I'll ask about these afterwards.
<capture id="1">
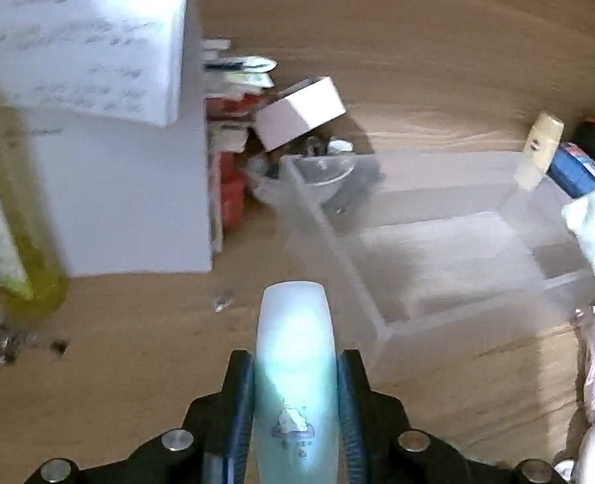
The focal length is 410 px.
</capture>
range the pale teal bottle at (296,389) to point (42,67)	8 inches
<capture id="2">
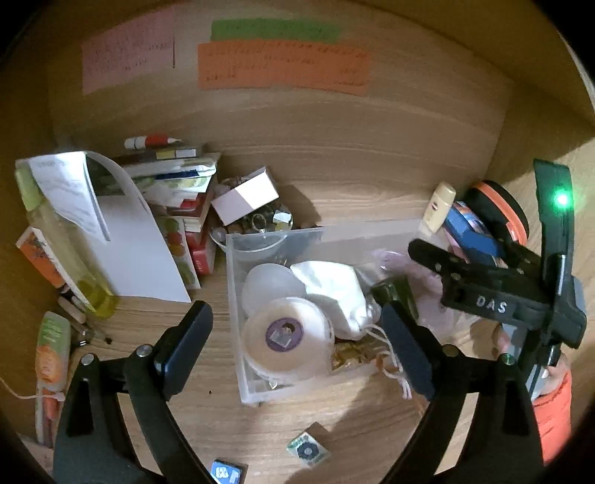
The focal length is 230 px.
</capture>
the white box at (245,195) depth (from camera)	10 inches
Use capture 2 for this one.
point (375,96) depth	10 inches
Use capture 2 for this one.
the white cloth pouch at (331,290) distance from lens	8 inches
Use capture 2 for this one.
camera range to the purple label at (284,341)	6 inches
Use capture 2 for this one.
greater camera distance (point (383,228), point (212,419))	point (383,228)
